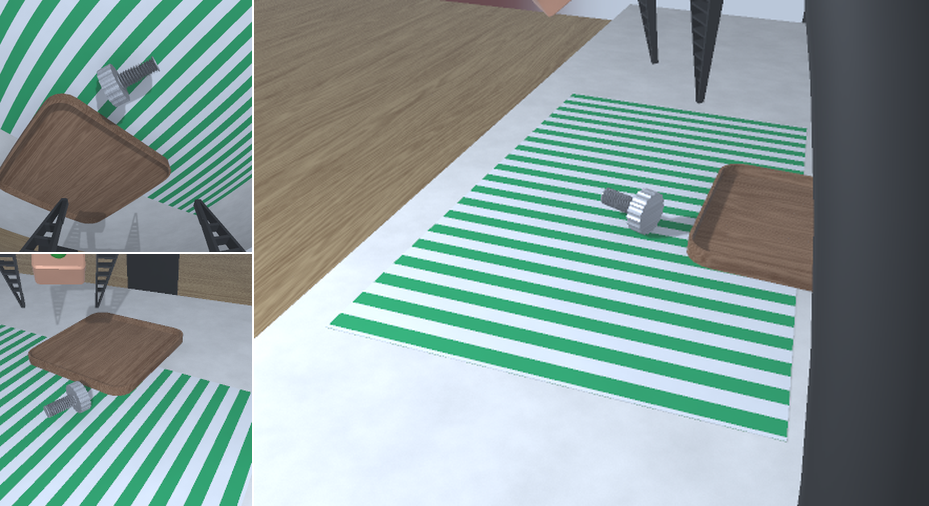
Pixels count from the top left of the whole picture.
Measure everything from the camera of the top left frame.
### how far till the fingertips are even with the tray
Roughly is fine. Reply in plain English.
0.18 meters from the fingertips.

